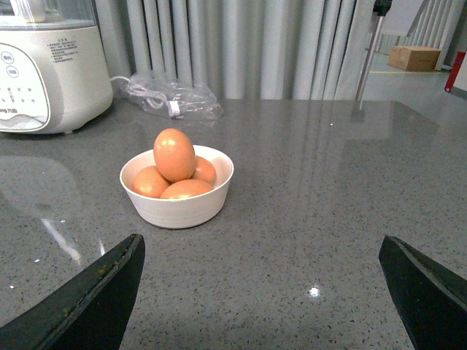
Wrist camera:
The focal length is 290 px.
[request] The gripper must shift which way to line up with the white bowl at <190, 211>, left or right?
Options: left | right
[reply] left
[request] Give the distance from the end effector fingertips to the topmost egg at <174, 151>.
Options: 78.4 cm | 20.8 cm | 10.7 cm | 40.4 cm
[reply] 20.8 cm
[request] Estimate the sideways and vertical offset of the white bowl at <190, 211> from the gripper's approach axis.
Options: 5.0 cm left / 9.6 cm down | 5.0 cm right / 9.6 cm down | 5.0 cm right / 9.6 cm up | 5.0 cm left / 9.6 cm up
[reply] 5.0 cm left / 9.6 cm down
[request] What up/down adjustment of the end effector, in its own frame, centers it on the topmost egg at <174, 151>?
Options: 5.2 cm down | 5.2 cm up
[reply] 5.2 cm down
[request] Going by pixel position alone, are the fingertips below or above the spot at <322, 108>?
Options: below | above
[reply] below
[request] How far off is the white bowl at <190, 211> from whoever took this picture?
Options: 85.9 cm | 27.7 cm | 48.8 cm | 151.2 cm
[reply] 27.7 cm
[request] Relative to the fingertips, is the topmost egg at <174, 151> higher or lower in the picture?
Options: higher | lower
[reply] higher
